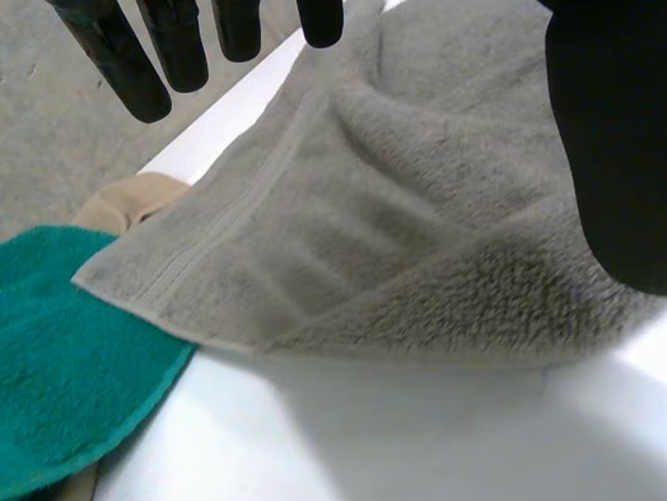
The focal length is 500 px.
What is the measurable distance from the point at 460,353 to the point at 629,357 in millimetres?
52

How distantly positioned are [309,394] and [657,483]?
11.7cm

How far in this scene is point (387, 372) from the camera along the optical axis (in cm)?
18.6

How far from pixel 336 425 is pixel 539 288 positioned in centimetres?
8.8

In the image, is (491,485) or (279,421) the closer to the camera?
(491,485)

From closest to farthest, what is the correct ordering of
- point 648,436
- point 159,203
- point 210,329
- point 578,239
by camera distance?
point 648,436, point 578,239, point 210,329, point 159,203

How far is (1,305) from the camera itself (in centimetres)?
28.3

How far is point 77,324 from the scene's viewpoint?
271 mm

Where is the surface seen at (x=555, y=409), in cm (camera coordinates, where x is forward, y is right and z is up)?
(14.7, 6.5, -4.7)

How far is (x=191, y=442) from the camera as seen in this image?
0.21 metres

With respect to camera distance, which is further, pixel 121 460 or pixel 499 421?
pixel 121 460

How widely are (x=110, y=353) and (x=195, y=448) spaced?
0.08 meters

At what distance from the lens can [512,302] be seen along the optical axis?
17.9cm

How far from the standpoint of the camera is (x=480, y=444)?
5.96 inches

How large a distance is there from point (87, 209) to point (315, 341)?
0.995ft

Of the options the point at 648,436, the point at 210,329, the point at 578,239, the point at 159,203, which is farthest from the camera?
the point at 159,203

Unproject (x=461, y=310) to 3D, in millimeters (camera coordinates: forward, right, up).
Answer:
(186, 48, -22)

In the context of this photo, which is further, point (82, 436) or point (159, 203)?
point (159, 203)

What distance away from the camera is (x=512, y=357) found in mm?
165

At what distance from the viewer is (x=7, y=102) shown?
1.592 feet

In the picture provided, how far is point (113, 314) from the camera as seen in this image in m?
0.28

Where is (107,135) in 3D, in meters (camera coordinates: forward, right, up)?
(0.554, -0.253, 0.128)

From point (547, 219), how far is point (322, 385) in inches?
4.29
